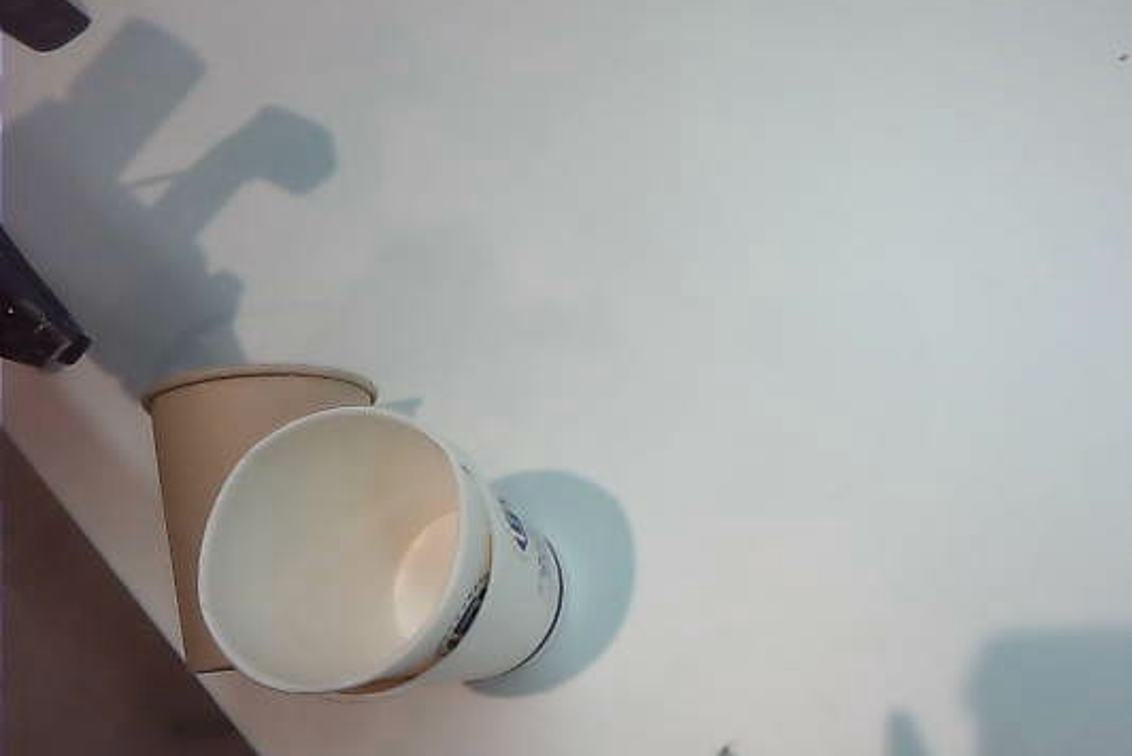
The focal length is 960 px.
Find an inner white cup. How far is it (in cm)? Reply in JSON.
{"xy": [347, 541], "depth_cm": 31.7}
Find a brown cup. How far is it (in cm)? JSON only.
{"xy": [209, 414], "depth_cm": 31.6}
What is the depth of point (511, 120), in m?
0.416
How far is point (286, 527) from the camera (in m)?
0.281
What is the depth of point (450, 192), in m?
0.411
